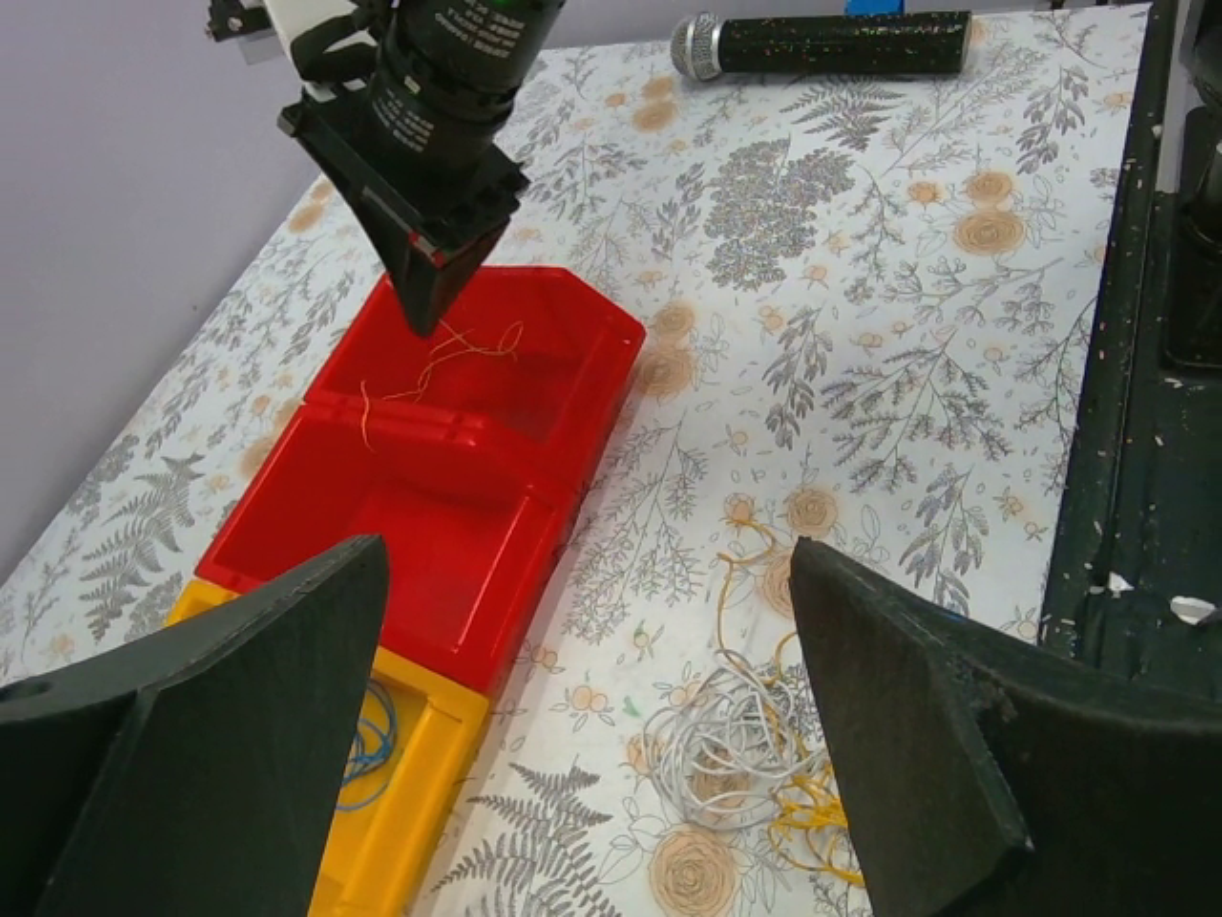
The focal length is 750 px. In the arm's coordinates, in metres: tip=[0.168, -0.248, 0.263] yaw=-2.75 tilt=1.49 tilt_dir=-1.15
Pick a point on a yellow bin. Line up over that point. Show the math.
Yellow bin: at (384, 841)
Where the gripper would land: (756, 796)
Offset right in the image ≈ -0.166 m
Offset up in the image ≈ -0.019 m
Image right, in the arm's axes = (cos(yaw), sin(yaw)) = (cos(-2.75), sin(-2.75)) = (-0.924, -0.382)
Image up, in the arm's axes = (-sin(yaw), cos(yaw)) = (0.382, -0.924)
Move = offset right × image right + offset up × image up = -0.166 × (-0.924, -0.382) + (-0.019) × (0.382, -0.924) = (0.146, 0.081) m
Goal = tip + move = (0.168, -0.248) + (0.146, 0.081) = (0.314, -0.167) m
Length of the move = √(0.146² + 0.081²) = 0.167 m
Lined up before moving (within 0.02 m)? 0.167 ≥ 0.02, so no
